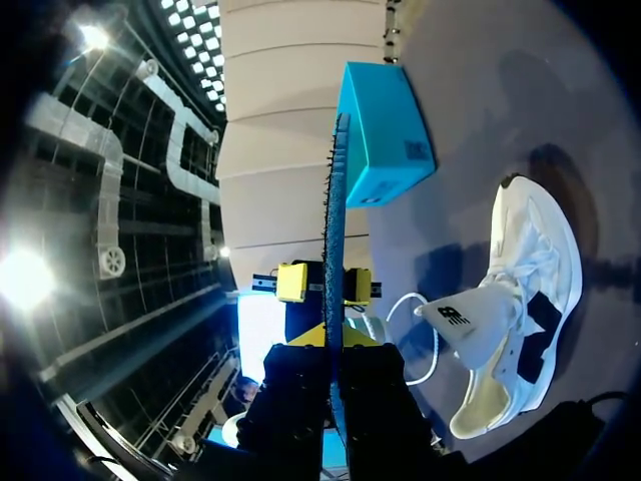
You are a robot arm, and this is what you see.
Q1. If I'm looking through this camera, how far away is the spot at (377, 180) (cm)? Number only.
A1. 42.4

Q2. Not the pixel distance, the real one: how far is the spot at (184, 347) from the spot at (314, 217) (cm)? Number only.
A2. 516.5

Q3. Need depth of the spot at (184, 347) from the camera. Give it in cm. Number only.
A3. 399.8

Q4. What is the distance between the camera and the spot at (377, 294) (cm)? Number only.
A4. 22.6

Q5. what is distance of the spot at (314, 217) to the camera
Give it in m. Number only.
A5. 1.881

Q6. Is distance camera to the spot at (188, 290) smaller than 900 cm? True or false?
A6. true

